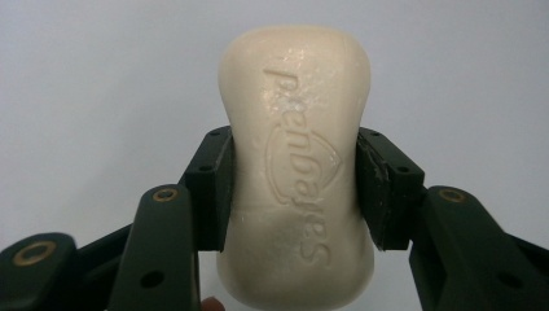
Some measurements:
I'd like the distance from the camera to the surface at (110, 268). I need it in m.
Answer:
Approx. 0.065 m.
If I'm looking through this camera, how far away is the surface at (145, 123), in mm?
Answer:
Approx. 176 mm.
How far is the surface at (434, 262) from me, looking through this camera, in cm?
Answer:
Approx. 6.8 cm.
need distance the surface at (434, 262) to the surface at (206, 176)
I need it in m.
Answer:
Approx. 0.061 m.
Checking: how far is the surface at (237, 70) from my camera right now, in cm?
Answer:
Approx. 8.4 cm.
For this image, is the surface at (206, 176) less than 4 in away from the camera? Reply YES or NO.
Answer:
YES.
